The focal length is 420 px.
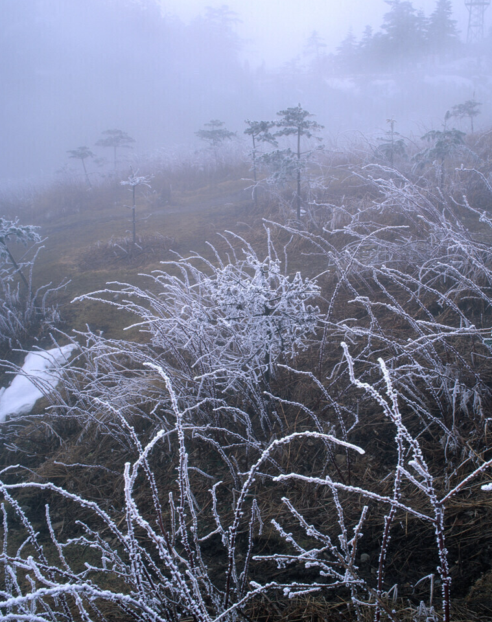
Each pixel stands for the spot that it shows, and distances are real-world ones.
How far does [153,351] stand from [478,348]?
2.00 m

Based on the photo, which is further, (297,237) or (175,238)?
(175,238)

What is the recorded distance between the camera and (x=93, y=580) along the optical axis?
1676 mm

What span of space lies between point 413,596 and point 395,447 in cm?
70

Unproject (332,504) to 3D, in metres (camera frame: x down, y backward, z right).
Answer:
(0.80, -1.73, 0.36)

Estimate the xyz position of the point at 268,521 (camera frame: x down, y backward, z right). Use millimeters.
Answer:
(841, -1704, 99)

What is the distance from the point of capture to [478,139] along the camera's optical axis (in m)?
7.98

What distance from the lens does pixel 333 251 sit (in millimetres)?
3100

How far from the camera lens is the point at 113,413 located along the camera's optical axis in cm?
269

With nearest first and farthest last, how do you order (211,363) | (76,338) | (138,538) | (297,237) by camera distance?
(138,538) → (211,363) → (76,338) → (297,237)

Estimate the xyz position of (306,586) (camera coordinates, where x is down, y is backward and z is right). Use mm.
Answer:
(685, -1053, 155)

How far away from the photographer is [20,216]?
974cm

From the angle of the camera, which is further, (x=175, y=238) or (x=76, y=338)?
(x=175, y=238)

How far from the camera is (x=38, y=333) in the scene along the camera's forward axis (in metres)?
4.35

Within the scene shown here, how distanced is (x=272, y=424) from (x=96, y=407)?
45.2 inches

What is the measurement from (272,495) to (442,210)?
10.2 feet

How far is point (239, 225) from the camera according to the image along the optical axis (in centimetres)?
620

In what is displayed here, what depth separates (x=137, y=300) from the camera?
4.54 m

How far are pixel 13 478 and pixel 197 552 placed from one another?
1981 mm

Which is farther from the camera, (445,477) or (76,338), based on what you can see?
(76,338)

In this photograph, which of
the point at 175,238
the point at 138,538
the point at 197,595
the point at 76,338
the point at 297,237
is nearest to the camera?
the point at 197,595

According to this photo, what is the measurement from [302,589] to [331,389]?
110 centimetres

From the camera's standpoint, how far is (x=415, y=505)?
1582mm
